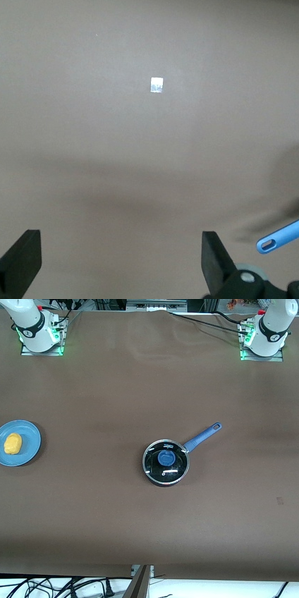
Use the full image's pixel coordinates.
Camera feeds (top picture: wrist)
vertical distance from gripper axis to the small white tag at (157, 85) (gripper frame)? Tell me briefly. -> That's 12.4 centimeters up, gripper frame.
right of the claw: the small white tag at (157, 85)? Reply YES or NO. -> YES
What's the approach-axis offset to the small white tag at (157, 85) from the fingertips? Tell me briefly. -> I'd say 42.0 centimeters.
